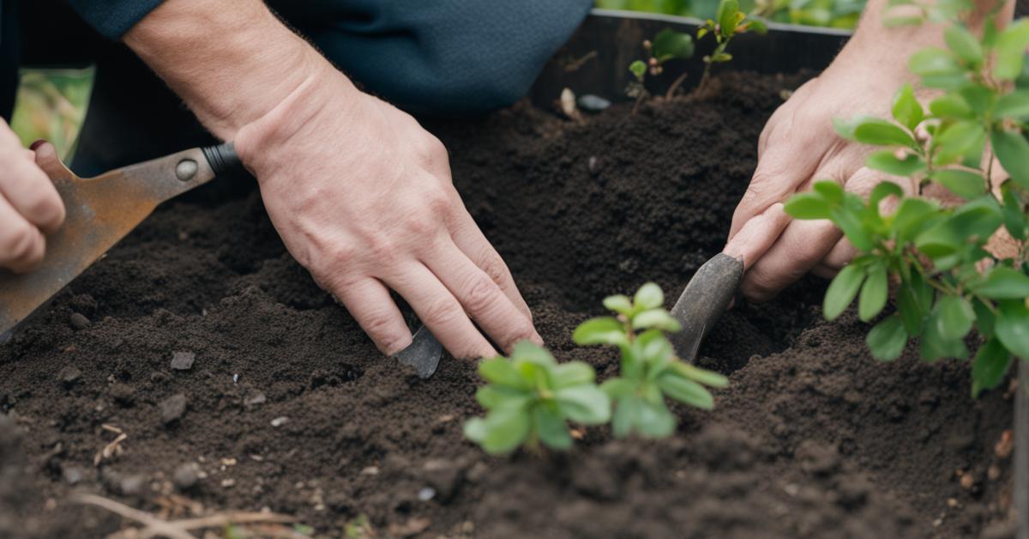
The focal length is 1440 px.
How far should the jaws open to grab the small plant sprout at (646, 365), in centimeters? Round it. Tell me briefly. I'd estimate 5 cm.
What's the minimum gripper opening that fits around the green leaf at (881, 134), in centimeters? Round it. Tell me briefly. Approximately 1 cm.
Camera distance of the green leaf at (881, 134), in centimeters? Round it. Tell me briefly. The green leaf at (881, 134) sits about 61 cm away.
